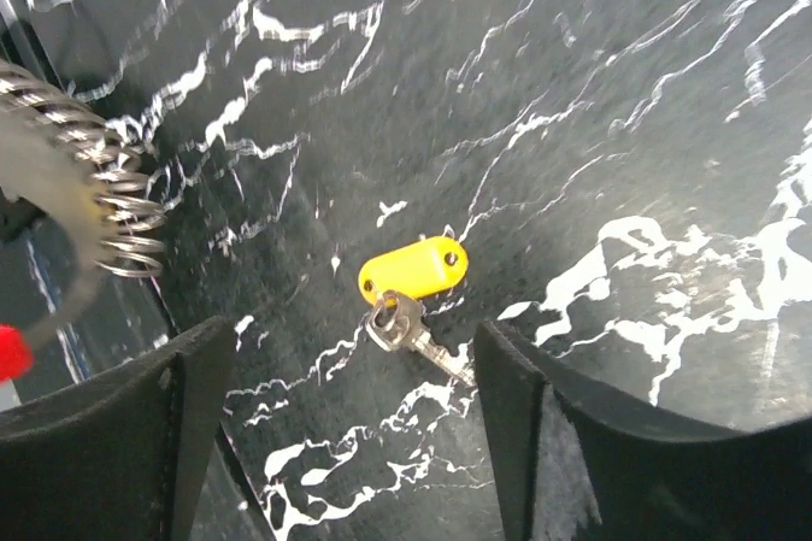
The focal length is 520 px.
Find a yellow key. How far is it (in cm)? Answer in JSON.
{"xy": [418, 270], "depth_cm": 21.6}
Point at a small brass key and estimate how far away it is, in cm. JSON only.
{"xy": [398, 330], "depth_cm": 22.9}
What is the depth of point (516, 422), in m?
0.08
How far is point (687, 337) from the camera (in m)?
0.19
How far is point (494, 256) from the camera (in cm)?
21.4
